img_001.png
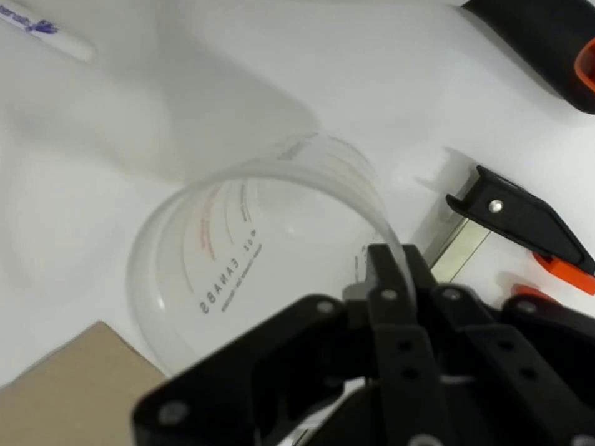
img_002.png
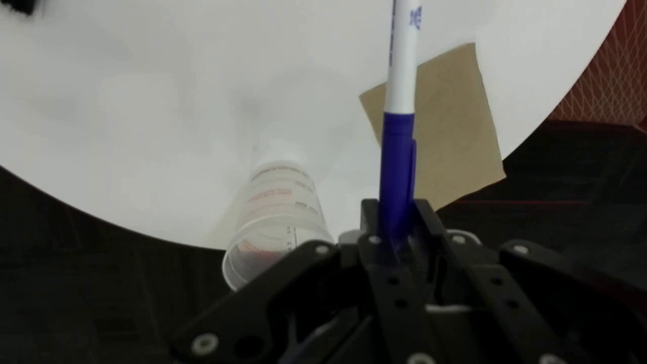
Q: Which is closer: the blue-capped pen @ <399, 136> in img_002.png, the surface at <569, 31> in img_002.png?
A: The blue-capped pen @ <399, 136> in img_002.png
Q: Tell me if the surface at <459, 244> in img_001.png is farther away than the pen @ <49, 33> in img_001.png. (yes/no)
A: Yes
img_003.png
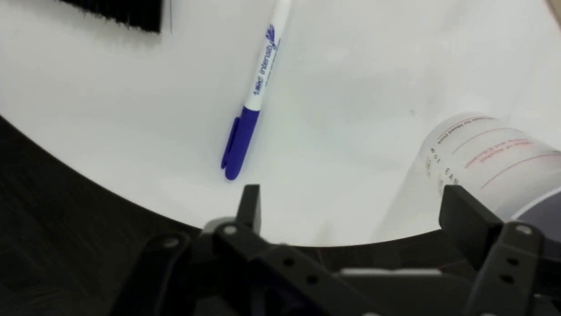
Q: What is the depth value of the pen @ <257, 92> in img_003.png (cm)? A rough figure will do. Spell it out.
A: Twenty-four centimetres
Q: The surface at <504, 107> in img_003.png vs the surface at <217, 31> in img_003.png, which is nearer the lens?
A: The surface at <217, 31> in img_003.png
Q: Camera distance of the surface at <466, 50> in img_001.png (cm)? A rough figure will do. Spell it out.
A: Twenty-four centimetres
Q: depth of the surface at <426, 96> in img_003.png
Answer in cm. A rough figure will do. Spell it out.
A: Twenty-five centimetres
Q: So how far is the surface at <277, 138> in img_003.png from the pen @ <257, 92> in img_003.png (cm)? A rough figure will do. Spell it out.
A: Four centimetres
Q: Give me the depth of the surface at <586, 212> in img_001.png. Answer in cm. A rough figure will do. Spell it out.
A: Twenty-eight centimetres
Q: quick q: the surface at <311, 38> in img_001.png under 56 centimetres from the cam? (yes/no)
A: Yes
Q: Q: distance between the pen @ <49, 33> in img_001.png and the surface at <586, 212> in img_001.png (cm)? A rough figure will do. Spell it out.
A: Thirty-two centimetres
